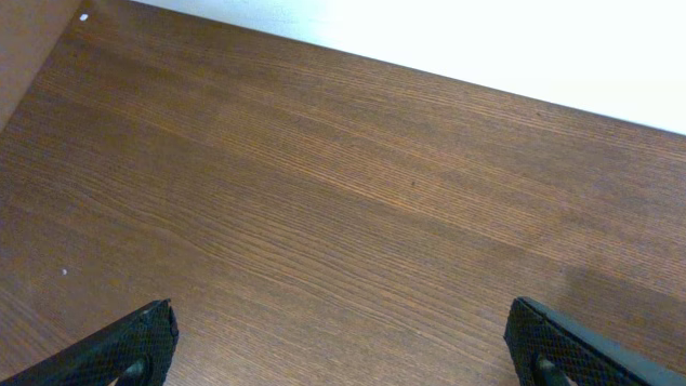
front-most of the spot at pixel (317,112), the spot at pixel (610,297) = the spot at pixel (610,297)
the spot at pixel (179,370)–the spot at pixel (610,297) distance = 389 mm
the spot at pixel (317,112)–the spot at pixel (100,148) distance = 255 mm
